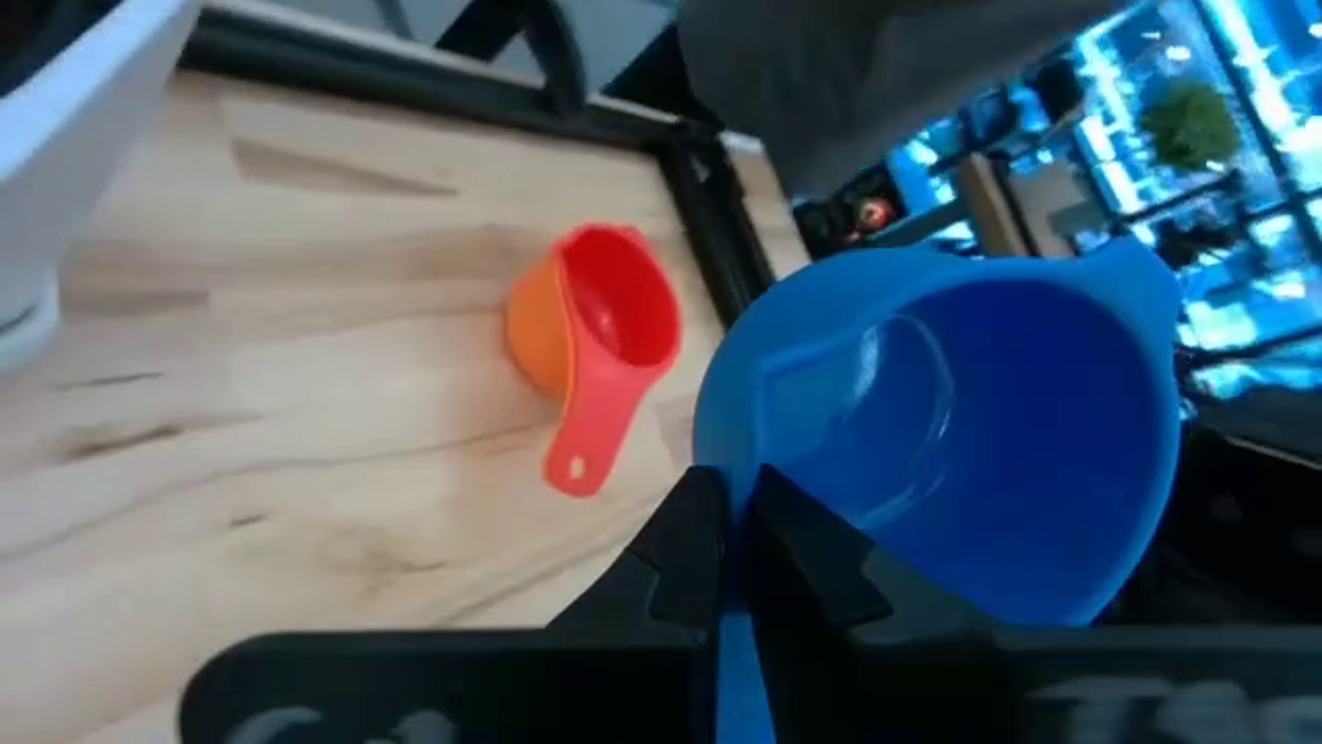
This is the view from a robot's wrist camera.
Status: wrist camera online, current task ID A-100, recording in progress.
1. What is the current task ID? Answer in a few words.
Task ID A-100
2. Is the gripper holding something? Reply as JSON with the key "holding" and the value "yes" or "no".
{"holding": "yes"}
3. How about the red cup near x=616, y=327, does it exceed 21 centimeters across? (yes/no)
No
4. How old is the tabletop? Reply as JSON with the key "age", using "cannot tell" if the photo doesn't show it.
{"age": "cannot tell"}
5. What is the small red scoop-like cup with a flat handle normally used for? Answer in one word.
Measuring
